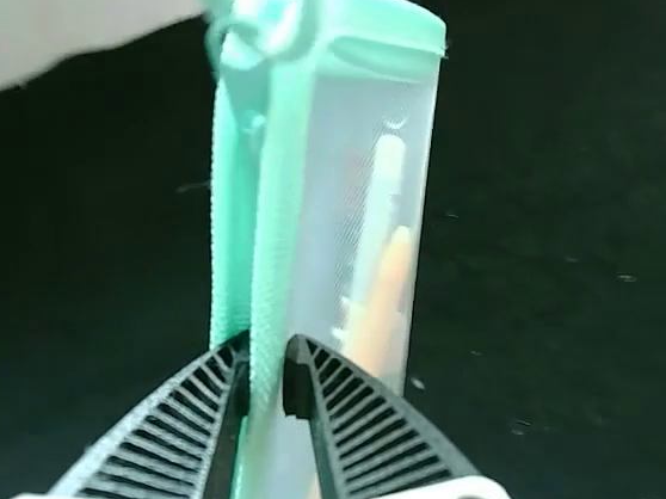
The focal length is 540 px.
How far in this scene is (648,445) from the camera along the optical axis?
22.8 centimetres

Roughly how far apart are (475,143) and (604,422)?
158 millimetres

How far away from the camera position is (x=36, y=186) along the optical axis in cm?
38.5

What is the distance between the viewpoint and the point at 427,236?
30.9 cm

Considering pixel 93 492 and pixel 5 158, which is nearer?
pixel 93 492

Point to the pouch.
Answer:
(358, 191)

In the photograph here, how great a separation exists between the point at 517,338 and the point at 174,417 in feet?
0.678

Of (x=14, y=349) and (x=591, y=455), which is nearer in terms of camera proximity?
(x=591, y=455)

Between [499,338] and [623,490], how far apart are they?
0.080 metres

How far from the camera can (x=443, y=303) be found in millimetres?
291

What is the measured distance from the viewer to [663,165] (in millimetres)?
258

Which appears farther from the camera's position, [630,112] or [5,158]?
[5,158]

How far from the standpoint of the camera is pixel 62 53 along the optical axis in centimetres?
37.5

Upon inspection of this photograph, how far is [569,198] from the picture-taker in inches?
10.81

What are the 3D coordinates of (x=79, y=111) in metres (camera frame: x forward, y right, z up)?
(0.381, -0.178, 0.097)

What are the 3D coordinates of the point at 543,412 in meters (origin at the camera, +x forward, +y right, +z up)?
(0.252, 0.097, -0.075)

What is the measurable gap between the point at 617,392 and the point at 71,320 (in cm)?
33.6

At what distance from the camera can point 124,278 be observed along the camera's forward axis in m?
0.367
